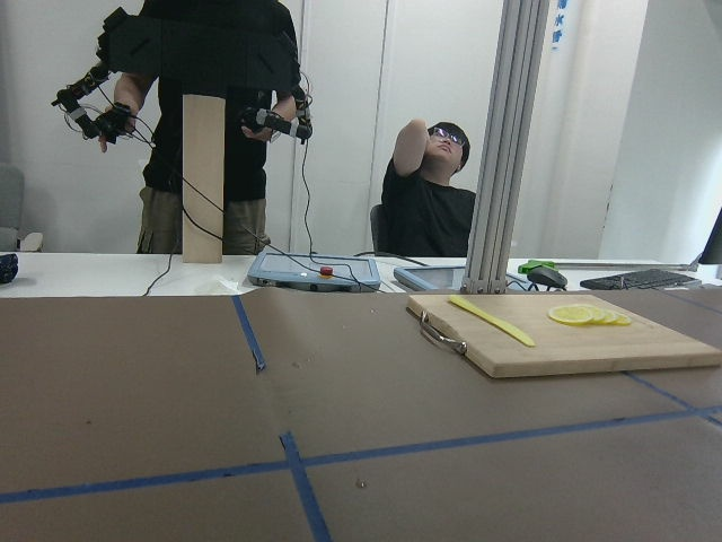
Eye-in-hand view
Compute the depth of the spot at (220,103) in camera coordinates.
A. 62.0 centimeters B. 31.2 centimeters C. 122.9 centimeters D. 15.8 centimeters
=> C
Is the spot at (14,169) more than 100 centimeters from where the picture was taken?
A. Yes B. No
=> A
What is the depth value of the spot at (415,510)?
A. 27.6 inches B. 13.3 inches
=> B
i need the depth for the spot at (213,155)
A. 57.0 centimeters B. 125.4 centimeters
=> B
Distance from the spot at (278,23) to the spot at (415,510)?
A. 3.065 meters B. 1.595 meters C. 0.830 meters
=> B
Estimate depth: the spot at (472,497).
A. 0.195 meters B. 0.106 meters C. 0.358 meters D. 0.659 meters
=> C
